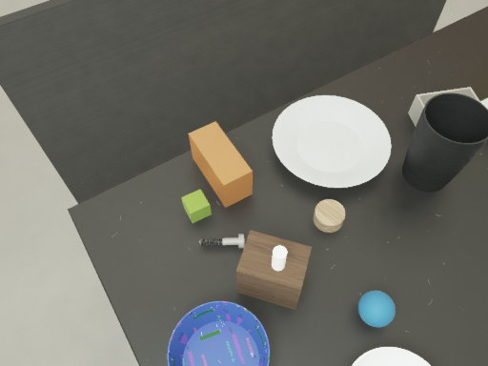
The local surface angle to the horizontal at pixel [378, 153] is 29 degrees.
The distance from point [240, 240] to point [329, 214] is 127 mm.
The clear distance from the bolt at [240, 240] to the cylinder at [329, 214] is 101 mm.
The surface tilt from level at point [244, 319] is 78 degrees.
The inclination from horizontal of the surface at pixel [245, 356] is 0 degrees.
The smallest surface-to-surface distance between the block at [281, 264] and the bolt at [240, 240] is 11 mm.
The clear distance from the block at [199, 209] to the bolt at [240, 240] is 32 mm.
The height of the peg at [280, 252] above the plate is 34 mm.
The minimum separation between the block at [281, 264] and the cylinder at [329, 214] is 64 mm.
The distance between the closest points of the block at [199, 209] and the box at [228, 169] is 22 mm.
